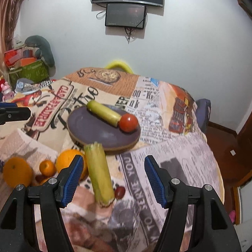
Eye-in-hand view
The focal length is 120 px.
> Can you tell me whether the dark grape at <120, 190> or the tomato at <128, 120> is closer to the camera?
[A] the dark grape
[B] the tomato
[A]
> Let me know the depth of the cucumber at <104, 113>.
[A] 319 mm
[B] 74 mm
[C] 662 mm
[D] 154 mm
[A]
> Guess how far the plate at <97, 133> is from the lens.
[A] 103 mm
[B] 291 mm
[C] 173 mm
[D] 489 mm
[B]
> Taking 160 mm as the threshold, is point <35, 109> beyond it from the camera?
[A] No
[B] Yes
[B]
